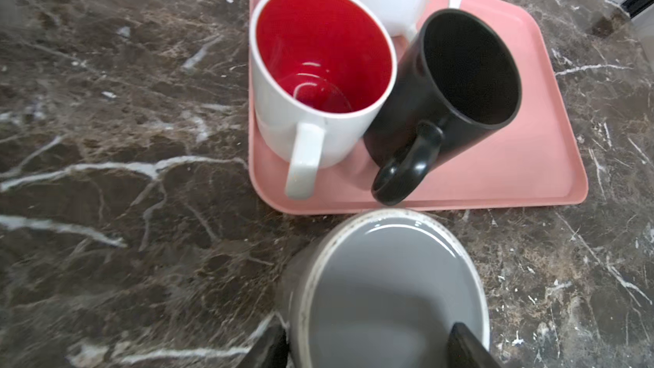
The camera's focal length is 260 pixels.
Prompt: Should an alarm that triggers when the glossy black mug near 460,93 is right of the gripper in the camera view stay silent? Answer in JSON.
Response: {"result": "no"}

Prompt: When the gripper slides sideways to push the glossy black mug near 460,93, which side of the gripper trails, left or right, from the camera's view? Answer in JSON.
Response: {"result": "left"}

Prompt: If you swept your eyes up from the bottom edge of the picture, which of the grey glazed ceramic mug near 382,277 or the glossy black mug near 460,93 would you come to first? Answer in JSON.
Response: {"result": "the grey glazed ceramic mug"}

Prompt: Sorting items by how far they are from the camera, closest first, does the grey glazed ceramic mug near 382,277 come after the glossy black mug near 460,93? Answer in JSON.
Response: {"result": "no"}

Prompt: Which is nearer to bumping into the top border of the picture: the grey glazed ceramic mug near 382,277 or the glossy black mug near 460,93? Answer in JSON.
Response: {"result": "the glossy black mug"}

